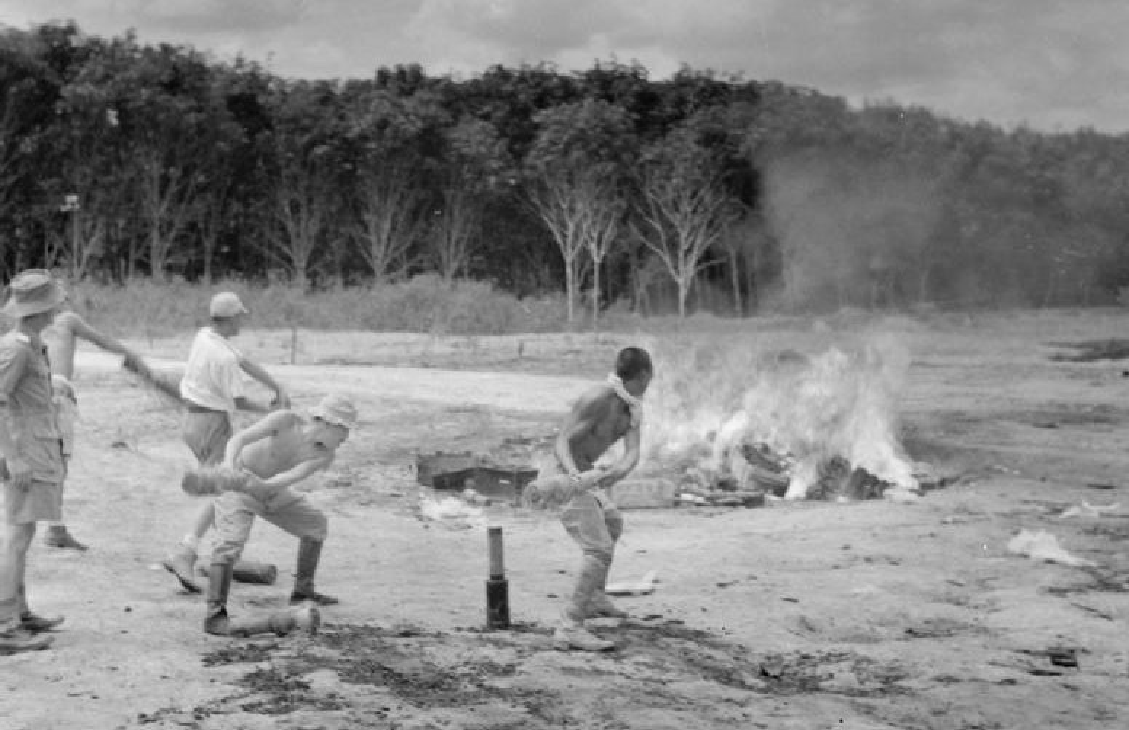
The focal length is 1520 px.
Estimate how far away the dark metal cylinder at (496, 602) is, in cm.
769.5
